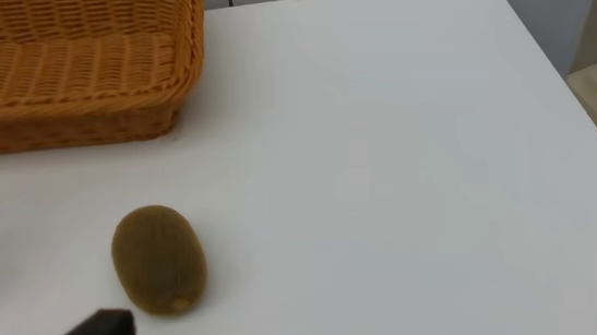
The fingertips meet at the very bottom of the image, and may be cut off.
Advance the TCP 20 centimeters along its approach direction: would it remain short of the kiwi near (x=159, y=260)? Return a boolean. True
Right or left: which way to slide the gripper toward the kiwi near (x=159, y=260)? left
